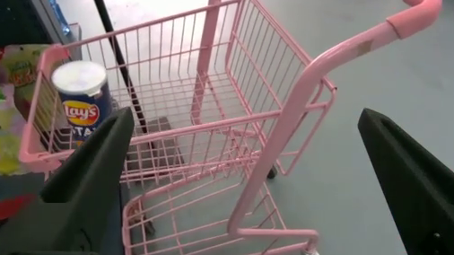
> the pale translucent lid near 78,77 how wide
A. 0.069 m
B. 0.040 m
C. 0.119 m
A
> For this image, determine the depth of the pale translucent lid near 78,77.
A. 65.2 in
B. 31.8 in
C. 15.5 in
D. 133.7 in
C
